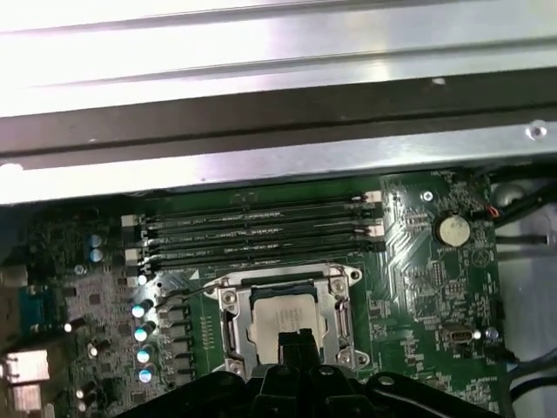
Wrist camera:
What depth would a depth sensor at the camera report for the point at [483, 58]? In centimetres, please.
It's 25.4 cm away.
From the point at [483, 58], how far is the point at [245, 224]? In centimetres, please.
21.5 cm or so.
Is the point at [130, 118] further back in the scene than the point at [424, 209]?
No
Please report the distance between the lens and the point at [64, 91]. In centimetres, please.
24.6 cm or so.
